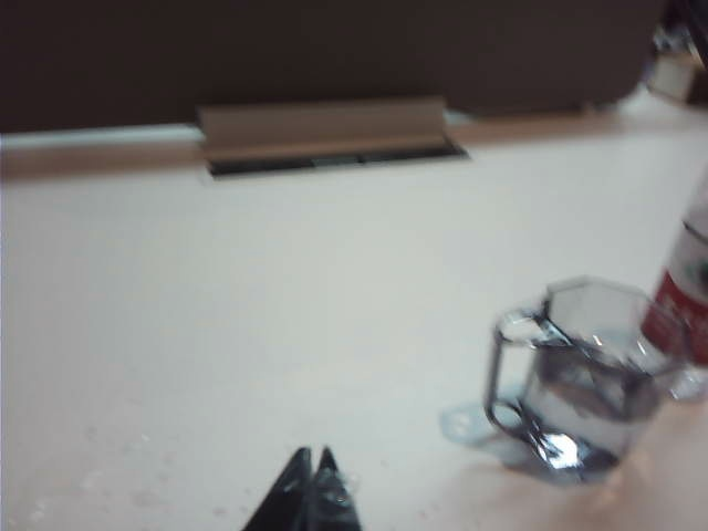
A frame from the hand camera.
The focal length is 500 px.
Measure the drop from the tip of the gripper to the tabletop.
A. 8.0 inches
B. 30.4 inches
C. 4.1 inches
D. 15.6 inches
A.

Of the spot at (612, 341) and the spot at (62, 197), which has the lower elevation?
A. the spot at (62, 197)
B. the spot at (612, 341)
A.

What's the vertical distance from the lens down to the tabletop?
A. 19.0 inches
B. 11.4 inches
B.

